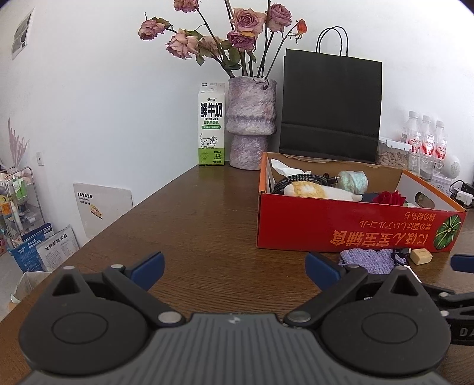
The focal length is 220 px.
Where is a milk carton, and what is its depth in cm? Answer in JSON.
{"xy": [211, 116], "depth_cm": 56.3}
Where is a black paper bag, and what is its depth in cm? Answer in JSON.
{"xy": [331, 94], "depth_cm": 46.2}
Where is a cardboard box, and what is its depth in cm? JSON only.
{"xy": [290, 222], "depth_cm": 23.6}
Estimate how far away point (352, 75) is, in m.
0.427
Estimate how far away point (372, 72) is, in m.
0.400
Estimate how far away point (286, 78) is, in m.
0.477
